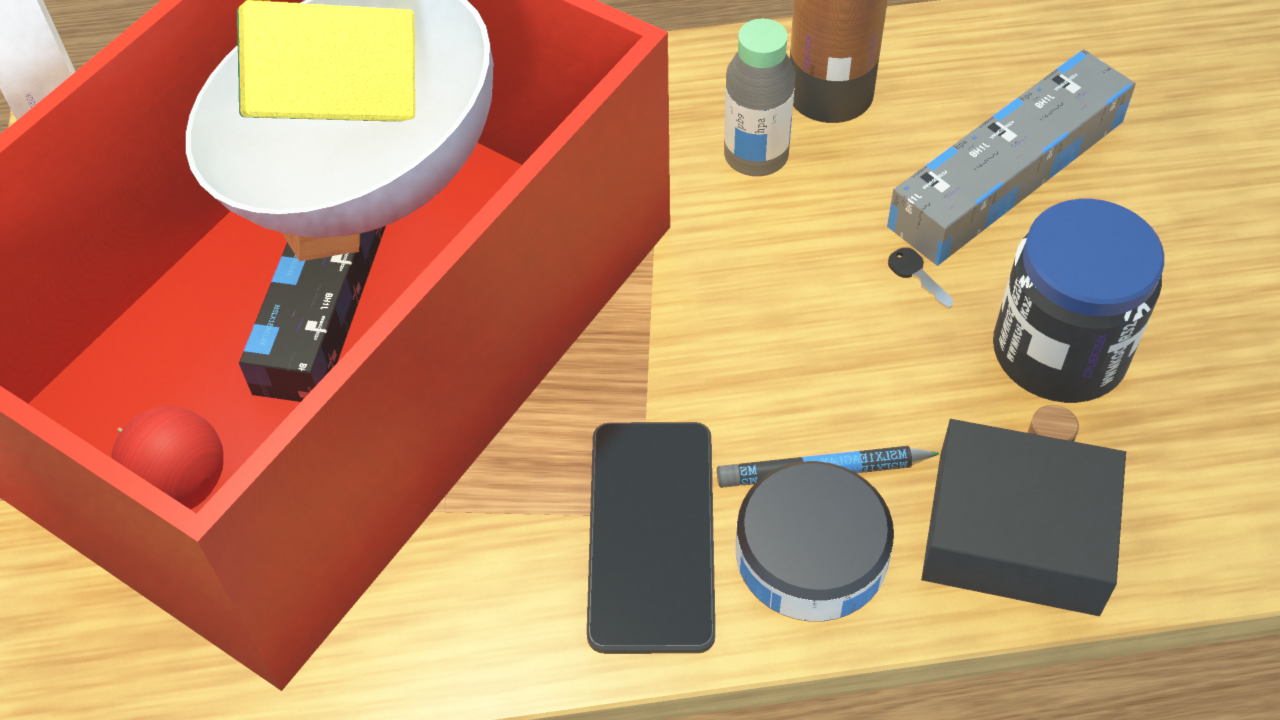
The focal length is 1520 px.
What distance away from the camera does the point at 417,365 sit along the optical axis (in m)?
0.77

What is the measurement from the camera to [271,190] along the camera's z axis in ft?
2.90

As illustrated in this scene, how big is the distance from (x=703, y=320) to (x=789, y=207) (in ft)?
0.35

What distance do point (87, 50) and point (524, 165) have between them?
1.85 m

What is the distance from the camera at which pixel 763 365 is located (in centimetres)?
92.3

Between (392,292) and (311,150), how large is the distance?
0.341ft

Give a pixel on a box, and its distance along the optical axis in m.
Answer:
[1009, 156], 0.963 m

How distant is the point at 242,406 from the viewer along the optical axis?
912mm

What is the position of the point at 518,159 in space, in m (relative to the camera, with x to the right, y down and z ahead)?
(-0.081, -0.134, 1.014)

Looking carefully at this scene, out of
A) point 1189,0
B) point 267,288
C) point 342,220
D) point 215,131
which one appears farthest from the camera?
point 1189,0

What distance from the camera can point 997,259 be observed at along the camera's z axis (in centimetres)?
96.5

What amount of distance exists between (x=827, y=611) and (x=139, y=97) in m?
0.49

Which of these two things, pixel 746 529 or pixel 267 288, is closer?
pixel 746 529

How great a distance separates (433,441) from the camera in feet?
2.72

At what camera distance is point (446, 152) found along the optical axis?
0.80m

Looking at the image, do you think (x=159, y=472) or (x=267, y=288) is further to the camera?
(x=267, y=288)

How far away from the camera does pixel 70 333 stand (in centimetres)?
92.0

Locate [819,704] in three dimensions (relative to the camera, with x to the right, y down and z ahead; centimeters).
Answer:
(20.8, 39.9, 176.1)

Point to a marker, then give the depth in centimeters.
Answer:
(842,459), 86.9 centimeters
